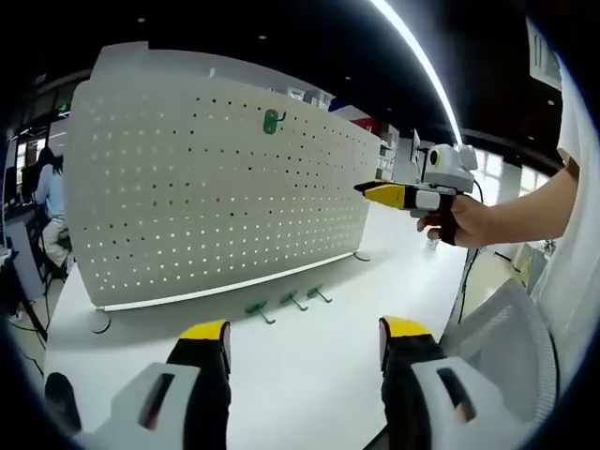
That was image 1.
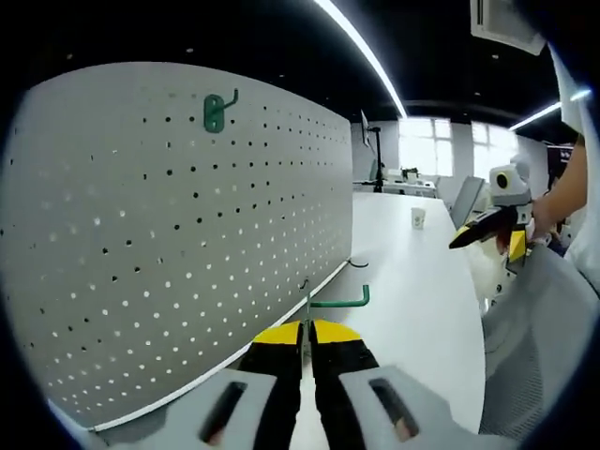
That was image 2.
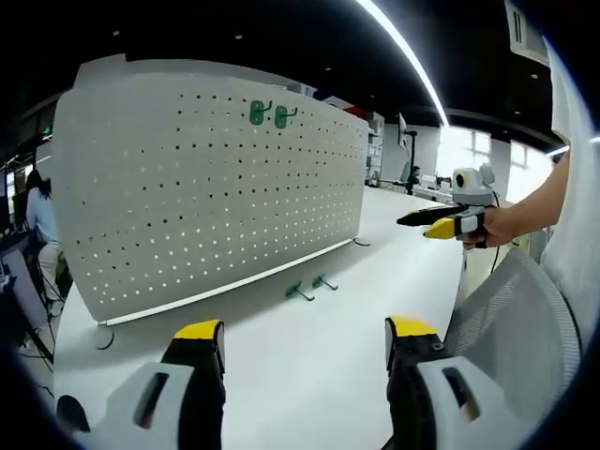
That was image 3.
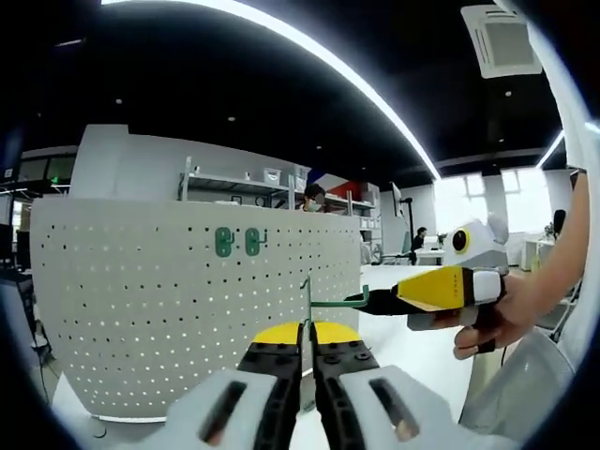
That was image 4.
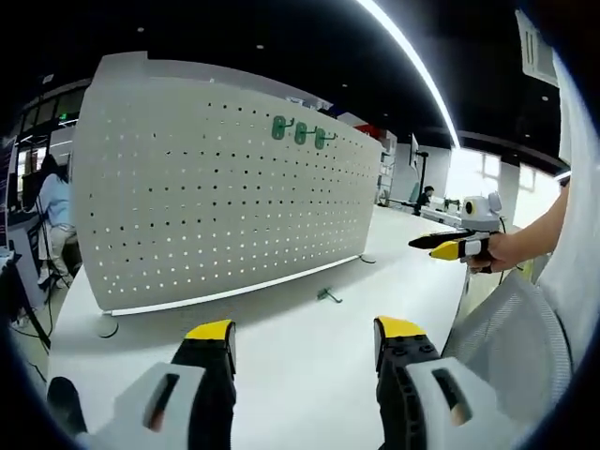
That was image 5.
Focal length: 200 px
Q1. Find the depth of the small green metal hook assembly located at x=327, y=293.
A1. ~405 millimeters.

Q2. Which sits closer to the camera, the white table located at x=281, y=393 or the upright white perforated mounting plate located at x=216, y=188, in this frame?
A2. The white table.

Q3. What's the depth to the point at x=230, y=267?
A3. ~338 millimeters.

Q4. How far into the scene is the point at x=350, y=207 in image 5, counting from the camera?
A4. ~517 millimeters.

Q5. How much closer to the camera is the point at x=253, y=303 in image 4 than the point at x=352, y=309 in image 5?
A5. 54 millimeters.

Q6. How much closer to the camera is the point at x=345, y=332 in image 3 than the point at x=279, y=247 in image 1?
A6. 140 millimeters.

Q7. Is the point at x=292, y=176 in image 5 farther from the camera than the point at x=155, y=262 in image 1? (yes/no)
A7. Yes.

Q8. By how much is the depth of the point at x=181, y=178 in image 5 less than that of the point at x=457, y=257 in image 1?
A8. 484 millimeters.

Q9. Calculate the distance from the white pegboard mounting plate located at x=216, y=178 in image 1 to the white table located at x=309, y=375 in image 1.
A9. ~316 millimeters.

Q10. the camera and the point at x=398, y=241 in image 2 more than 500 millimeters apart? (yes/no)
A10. Yes.

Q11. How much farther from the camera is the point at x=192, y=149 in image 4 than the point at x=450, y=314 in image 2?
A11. 2137 millimeters.

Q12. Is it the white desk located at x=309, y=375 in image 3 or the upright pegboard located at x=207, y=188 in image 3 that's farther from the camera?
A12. The upright pegboard.

